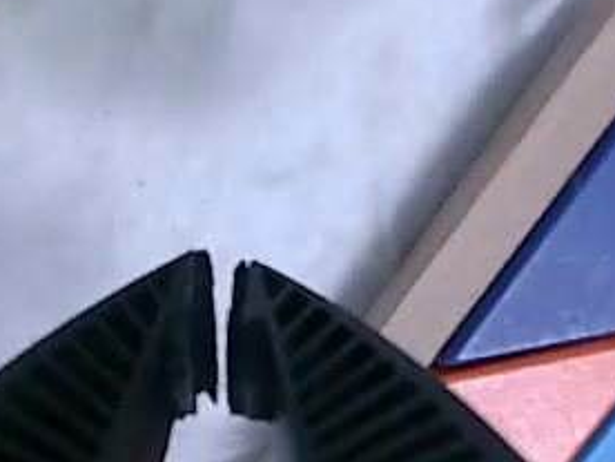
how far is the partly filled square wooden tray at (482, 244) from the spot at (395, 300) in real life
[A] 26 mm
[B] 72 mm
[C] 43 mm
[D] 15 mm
[D] 15 mm

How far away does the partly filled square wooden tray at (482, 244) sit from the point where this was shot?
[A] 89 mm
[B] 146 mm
[B] 146 mm

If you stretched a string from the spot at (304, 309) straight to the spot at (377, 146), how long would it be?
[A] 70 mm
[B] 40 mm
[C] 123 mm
[B] 40 mm

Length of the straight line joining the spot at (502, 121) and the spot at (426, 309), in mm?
29 mm.

